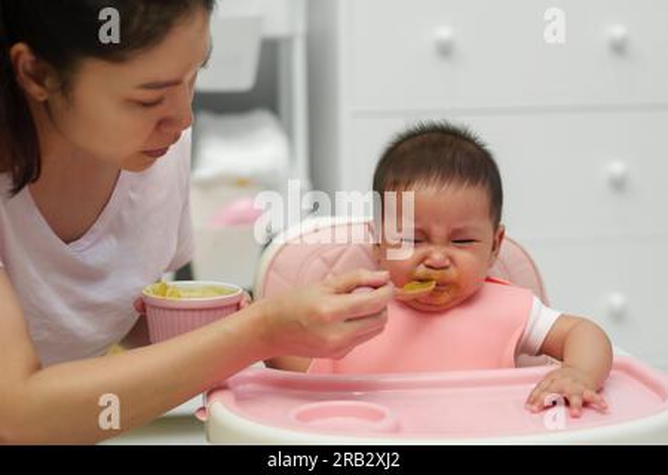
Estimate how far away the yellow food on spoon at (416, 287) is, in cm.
139.5
